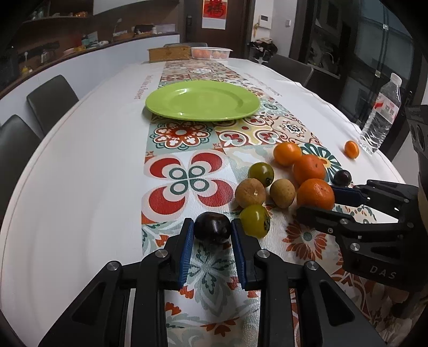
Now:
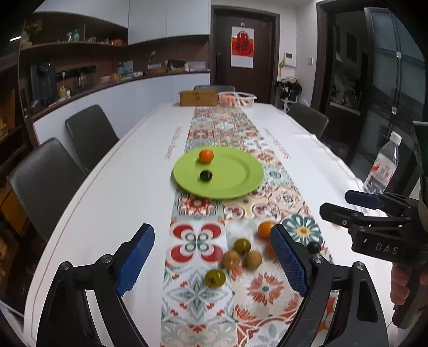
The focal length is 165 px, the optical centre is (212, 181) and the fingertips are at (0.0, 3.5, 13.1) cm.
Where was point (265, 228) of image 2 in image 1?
[285, 149]
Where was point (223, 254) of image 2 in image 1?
[234, 190]
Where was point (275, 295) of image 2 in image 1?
[322, 245]
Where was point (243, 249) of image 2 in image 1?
[266, 176]
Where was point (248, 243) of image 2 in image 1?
[270, 168]
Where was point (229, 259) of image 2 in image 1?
[251, 188]
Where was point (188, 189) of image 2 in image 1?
[167, 115]
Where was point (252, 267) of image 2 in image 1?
[285, 203]
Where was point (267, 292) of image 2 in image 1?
[311, 241]
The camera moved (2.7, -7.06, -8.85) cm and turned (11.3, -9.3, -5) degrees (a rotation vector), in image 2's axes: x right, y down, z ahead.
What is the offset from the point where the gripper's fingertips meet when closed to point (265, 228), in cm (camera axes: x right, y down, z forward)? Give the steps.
Match in image 1: (285, 149)
Lens distortion: small
Corrected for the turn = (285, 149) rotated by (-11.3, 9.3, 5) degrees = (320, 189)
Parallax in x = 320 - 265 = 55 px
Pixels from centre = 320 - 212 = 108 px
Depth = (focal length * move right - pixels from centre * move ahead) / parallax = (165 * 2.7 - 108 * (-8.85)) / 55 = (445.5 - (-955.8)) / 55 = 1401.3 / 55 = 25.5 cm
Right of the camera ≈ 8.9 cm
Down from the camera ≈ 7.8 cm
From the fingertips = (right, down, depth) - fingertips = (8.9, 7.8, 25.5) - (0.0, 3.5, 13.1) = (8.9, 4.3, 12.4) cm
Between the fingers? no
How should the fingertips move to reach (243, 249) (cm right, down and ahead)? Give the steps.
Match in image 1: (266, 176)
Lens distortion: small
Corrected for the turn = (266, 176) rotated by (-11.3, 9.3, 5) degrees = (298, 216)
Parallax in x = 298 - 243 = 55 px
Pixels from centre = 298 - 212 = 86 px
Depth = (focal length * move right - pixels from centre * move ahead) / parallax = (165 * 2.7 - 86 * (-8.85)) / 55 = (445.5 - (-761.1)) / 55 = 1206.6 / 55 = 21.9 cm
Right of the camera ≈ 4.5 cm
Down from the camera ≈ 9.9 cm
From the fingertips = (right, down, depth) - fingertips = (4.5, 9.9, 21.9) - (0.0, 3.5, 13.1) = (4.5, 6.4, 8.8) cm
Between the fingers? no
